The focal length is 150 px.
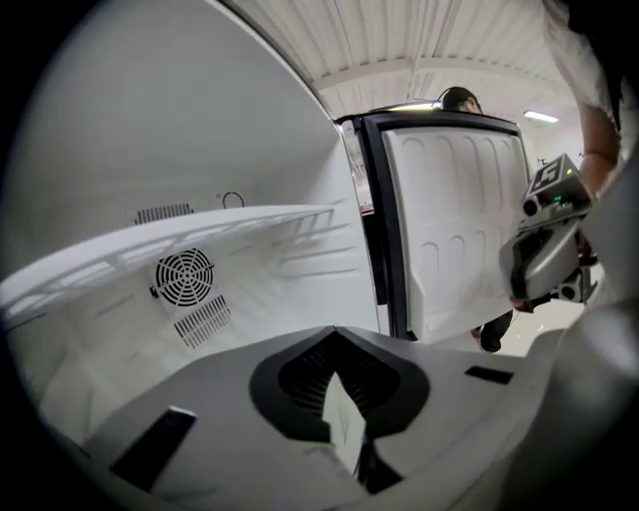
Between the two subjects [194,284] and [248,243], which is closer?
[194,284]

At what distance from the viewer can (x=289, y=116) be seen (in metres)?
0.129

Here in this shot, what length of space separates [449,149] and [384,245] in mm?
202

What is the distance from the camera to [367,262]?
257 millimetres

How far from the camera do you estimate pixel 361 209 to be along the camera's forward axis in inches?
9.23

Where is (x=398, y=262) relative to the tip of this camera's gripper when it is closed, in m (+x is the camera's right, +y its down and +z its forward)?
(0.107, -0.034, 0.131)

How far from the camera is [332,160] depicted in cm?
22.1

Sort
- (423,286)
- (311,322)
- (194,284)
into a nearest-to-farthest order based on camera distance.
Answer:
1. (194,284)
2. (423,286)
3. (311,322)

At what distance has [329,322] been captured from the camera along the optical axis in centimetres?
32.1

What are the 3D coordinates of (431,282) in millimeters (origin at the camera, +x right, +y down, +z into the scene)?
(192, 60, 252)

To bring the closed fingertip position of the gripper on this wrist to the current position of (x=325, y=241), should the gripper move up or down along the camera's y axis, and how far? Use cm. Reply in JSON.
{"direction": "up", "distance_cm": 7.2}

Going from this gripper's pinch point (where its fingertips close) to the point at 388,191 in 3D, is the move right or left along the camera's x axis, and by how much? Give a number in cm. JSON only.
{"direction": "right", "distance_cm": 8.2}

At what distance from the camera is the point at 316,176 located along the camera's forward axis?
0.775 ft

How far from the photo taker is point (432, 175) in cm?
20.3

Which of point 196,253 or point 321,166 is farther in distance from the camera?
point 321,166

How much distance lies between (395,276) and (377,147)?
0.694 feet

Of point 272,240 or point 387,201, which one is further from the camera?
point 272,240

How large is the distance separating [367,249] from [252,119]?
234mm

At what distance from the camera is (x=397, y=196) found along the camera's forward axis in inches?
8.54

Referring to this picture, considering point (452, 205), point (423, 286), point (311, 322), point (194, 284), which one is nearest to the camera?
point (194, 284)

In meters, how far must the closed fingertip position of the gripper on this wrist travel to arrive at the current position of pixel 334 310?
0.210

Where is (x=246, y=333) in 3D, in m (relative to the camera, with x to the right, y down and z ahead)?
(-0.148, 0.146, 0.228)

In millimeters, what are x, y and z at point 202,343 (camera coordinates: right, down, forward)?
(-179, 130, 155)

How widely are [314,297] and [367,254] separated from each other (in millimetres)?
150

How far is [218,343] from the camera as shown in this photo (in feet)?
0.581

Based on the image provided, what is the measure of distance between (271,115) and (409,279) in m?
0.303

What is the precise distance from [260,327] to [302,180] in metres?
0.284
